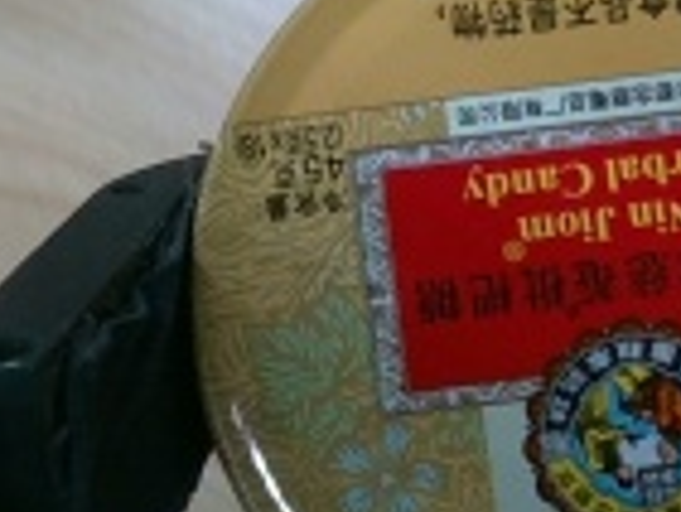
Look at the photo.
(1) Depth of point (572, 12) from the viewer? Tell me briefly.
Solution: Somewhere near 7.3 cm.
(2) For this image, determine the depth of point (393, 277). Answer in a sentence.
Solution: Point (393, 277) sits about 7.7 cm away.
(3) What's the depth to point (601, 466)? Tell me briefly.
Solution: Roughly 7.5 cm from the viewpoint.
